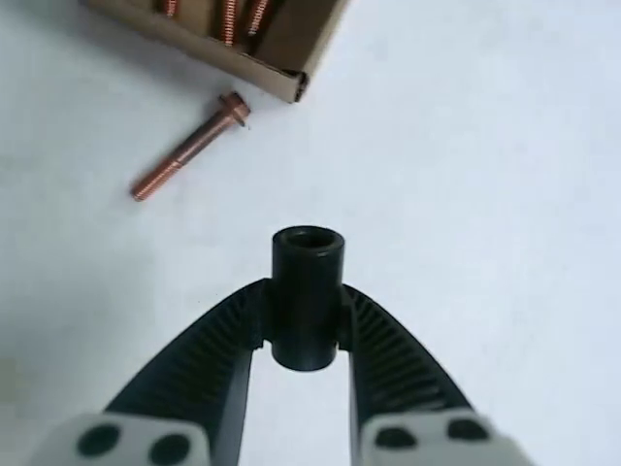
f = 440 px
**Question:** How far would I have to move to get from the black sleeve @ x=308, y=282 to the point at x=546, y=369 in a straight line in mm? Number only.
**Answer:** 195

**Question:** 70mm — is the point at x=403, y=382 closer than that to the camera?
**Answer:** no

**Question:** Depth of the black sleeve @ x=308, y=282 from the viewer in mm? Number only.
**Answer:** 118

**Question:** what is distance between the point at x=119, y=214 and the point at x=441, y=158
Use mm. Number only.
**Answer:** 173

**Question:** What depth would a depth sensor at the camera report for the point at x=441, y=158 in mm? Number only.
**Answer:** 239

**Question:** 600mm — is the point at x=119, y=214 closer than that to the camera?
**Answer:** yes

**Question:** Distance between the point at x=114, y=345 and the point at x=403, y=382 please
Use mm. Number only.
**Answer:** 190

